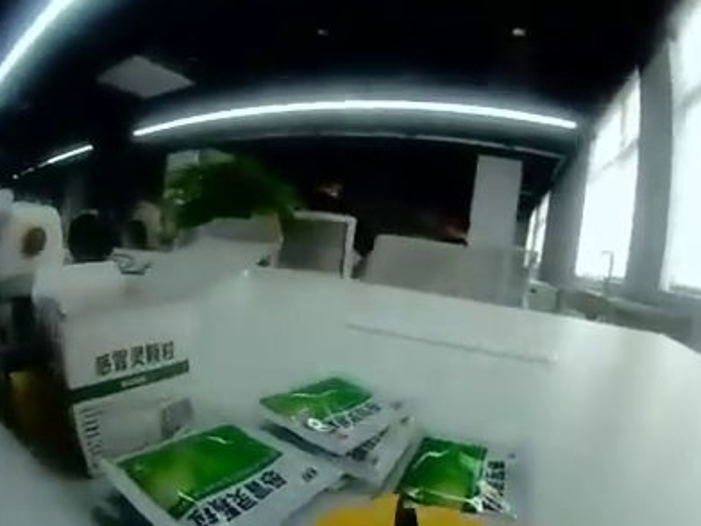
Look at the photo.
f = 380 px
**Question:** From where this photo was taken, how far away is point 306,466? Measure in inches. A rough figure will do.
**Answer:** roughly 6 inches

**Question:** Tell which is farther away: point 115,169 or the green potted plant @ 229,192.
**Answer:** point 115,169

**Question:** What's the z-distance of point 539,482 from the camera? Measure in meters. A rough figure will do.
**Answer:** roughly 0.16 meters

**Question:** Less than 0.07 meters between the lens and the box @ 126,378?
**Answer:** no

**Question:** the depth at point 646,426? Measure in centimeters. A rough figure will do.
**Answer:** roughly 22 centimeters

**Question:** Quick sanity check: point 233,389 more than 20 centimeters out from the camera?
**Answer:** yes

